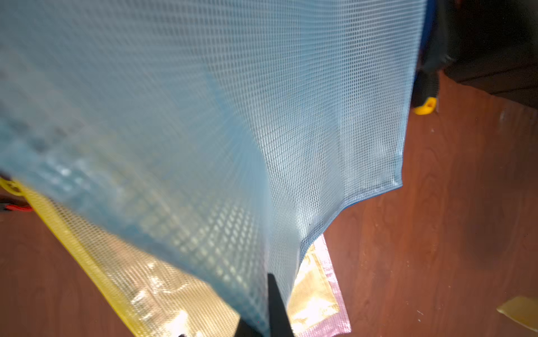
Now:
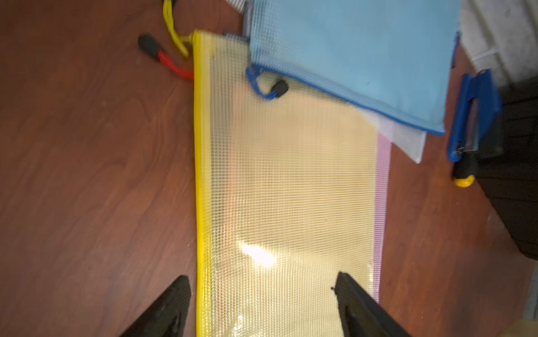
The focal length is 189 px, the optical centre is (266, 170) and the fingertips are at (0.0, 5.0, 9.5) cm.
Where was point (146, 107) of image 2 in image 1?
[29, 246]
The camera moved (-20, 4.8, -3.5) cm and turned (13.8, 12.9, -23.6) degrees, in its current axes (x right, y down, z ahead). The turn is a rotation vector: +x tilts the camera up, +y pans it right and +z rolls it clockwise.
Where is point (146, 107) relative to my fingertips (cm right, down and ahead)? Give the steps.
Match in image 1: (29, 246)
Lens distortion: small
With the camera's turn undone = (29, 246) rotated by (-13.8, -12.9, 23.6) degrees = (-195, 175)
Parallax in x = -195 − 146 = -341 px
Pixels from centre = -195 − 266 = -461 px
Depth = (focal length × move right − pixels from centre × move ahead) ÷ parallax = (189 × (-20) − (-461) × (-3.5)) ÷ (-341) = (-3780 − 1613.5) ÷ (-341) = -5393.5 ÷ (-341) = 15.8 cm
Right of the camera ≈ -10.1 cm
Down from the camera ≈ -5.0 cm
Offset = (right, down, depth) − fingertips = (-10.1, -5.0, 15.8) − (0.0, 5.0, 9.5) = (-10.1, -10.0, 6.3) cm
Would closing now pinch that exact spot? no
